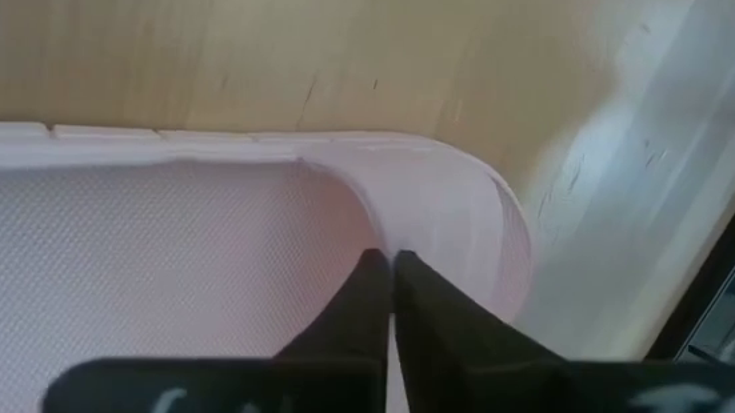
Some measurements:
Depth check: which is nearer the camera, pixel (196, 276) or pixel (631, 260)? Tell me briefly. Pixel (196, 276), by the look of it.
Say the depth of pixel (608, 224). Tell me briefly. It's 28.4 centimetres away.
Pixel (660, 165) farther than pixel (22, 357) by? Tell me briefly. Depth difference is 17.0 centimetres.
